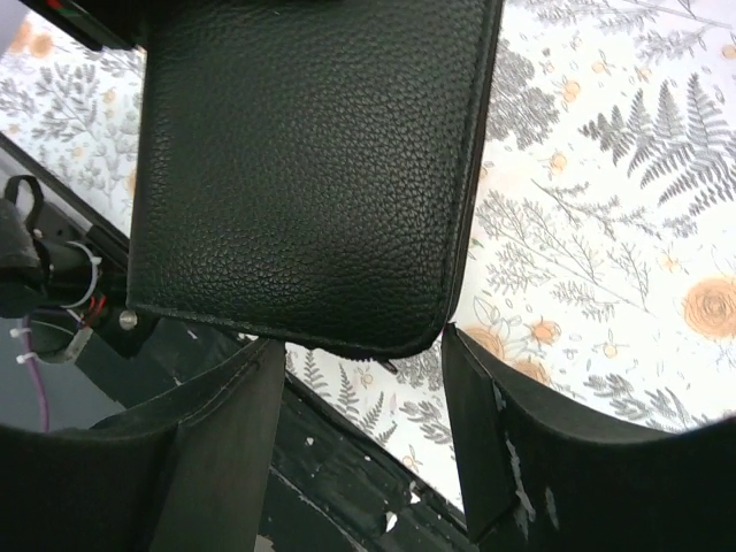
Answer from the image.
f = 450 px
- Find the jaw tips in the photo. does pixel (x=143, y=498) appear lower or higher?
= lower
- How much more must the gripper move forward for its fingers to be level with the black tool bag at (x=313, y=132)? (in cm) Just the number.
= 2.9
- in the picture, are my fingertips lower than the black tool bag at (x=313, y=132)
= yes
